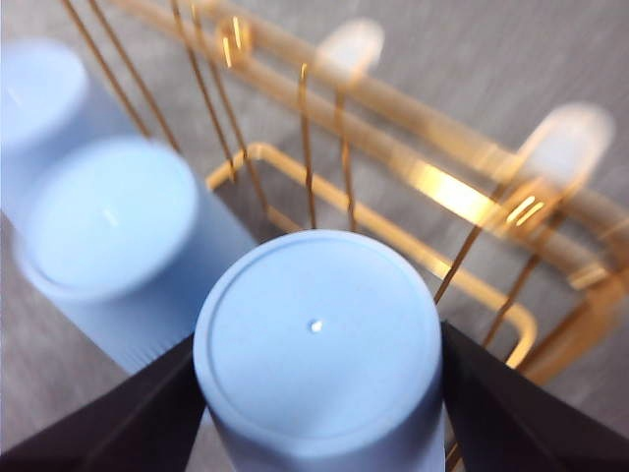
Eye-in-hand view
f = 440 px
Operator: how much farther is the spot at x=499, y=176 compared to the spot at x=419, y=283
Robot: 0.190 m
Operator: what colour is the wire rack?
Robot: shiny gold
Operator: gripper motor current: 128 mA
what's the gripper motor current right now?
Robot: the gripper motor current is 128 mA.
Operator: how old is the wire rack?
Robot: i can't tell its age from a photo.
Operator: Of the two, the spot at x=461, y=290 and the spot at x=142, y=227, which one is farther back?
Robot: The spot at x=461, y=290
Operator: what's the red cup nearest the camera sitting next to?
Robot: that cup's light blue, not red
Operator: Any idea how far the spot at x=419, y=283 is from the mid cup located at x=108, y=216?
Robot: 0.092 m
